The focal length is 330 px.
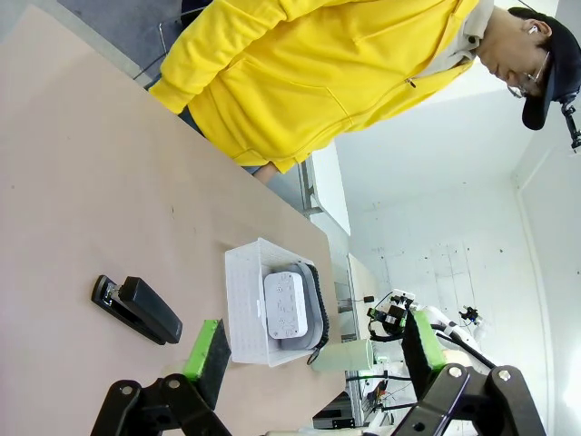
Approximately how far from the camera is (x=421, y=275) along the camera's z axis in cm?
307.2

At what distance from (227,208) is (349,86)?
0.322 m

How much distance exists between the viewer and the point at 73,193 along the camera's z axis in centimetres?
30.4

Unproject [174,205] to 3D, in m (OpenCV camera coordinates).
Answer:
(-0.173, -0.026, 0.471)

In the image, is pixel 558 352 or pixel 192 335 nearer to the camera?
pixel 192 335

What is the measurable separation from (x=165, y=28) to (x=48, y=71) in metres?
1.903

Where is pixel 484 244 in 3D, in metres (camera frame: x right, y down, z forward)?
(1.952, 0.218, 2.932)

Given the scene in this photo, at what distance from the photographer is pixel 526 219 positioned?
2.838m

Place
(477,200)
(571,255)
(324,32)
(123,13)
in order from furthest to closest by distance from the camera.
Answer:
(477,200), (571,255), (123,13), (324,32)

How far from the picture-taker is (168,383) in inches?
3.70

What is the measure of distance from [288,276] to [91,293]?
0.417m

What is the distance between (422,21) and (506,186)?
334.1cm

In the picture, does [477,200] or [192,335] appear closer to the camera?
[192,335]

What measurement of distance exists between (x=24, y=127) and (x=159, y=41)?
72.40 inches

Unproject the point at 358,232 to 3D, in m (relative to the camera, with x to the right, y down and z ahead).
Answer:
(0.726, 0.105, 3.505)

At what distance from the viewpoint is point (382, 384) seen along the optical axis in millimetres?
2029

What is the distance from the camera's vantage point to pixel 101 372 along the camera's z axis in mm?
285

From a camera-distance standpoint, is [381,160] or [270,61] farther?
[381,160]

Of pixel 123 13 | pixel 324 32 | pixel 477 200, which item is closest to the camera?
pixel 324 32

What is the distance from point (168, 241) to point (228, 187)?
0.218 m

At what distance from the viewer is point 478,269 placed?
9.413 feet

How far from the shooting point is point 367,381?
180.6 cm

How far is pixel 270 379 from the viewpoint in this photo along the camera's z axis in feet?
2.030
